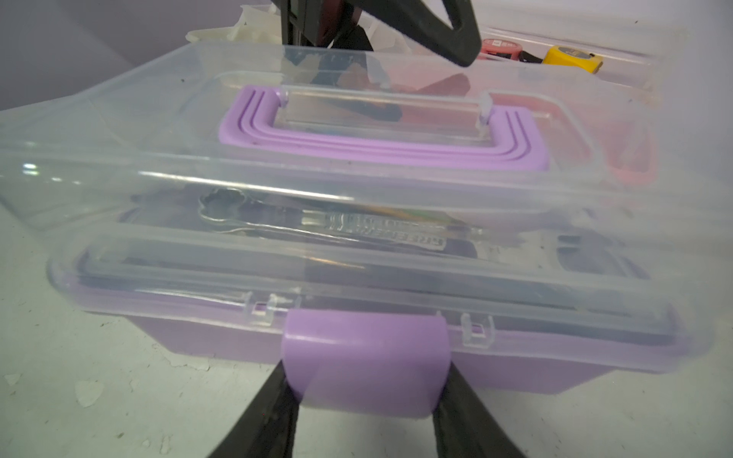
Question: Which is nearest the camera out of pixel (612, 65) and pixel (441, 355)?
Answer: pixel (441, 355)

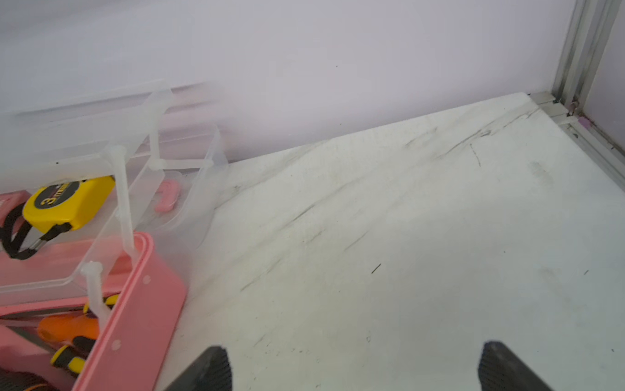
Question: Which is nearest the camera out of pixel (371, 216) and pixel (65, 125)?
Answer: pixel (371, 216)

